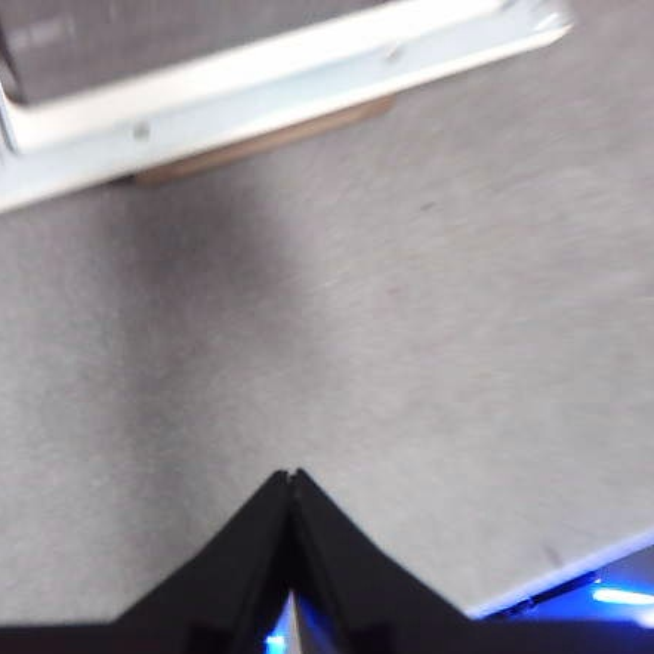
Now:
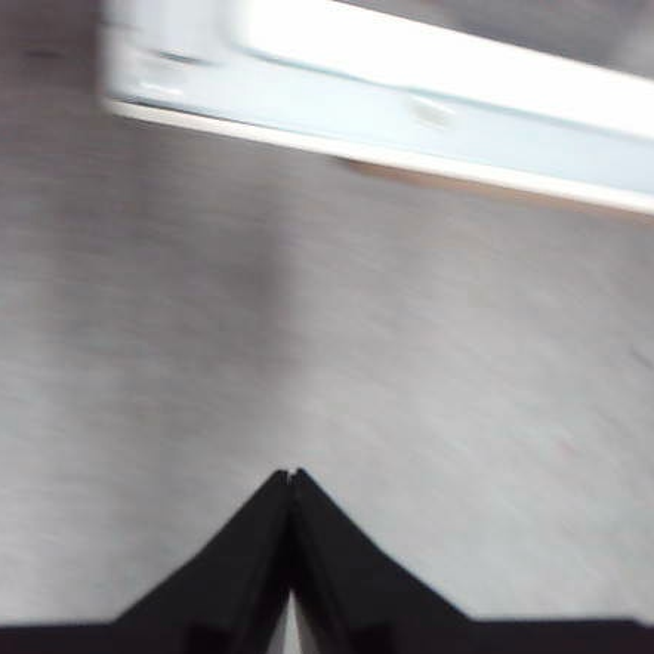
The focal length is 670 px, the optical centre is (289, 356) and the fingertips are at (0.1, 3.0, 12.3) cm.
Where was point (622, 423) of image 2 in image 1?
[431, 256]
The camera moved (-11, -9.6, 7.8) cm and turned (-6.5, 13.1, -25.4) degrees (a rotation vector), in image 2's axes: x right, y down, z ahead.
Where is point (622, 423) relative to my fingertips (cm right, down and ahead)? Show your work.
Match in image 1: (431, 256)
Lens distortion: small
Corrected for the turn = (431, 256) rotated by (6.5, -13.1, 25.4) degrees = (327, 220)
Shift in x = 327 − 622 = -295 px
Pixels from centre = 327 − 289 = 38 px
Depth = (focal length × move right − pixels from centre × move ahead) ÷ shift = (670 × (-11) − 38 × 7.8) ÷ (-295) = (-7370 − 296.4) ÷ (-295) = -7666.4 ÷ (-295) = 26.0 cm
Right of the camera = (x − centre x) × depth ÷ focal length = (622 − 289) × 26.0 ÷ 670 = 12.9 cm
Down from the camera = (y − centre y) × depth ÷ focal length = (423 − 356) × 26.0 ÷ 670 = 2.6 cm
Offset = (right, down, depth) − fingertips = (12.9, 2.6, 26.0) − (0.1, 3.0, 12.3) = (12.8, -0.4, 13.7) cm
Is that point where the fingertips would close? no
